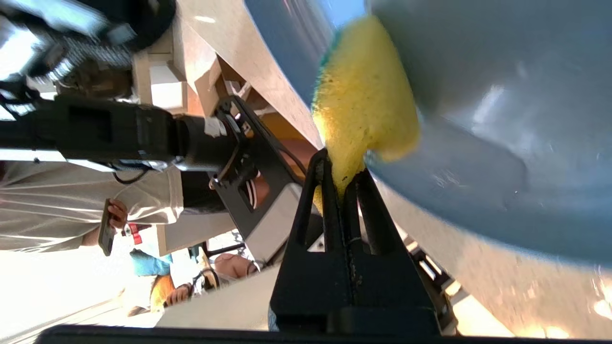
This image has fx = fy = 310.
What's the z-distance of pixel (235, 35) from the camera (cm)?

Approximately 42.4 cm.

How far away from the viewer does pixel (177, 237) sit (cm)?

Approximately 148.0 cm.

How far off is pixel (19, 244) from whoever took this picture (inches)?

Approximately 38.1 in.

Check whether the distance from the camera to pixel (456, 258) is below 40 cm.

Yes.

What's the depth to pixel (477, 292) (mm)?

Approximately 231 mm.

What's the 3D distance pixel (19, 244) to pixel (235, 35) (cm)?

Approximately 106.3 cm.

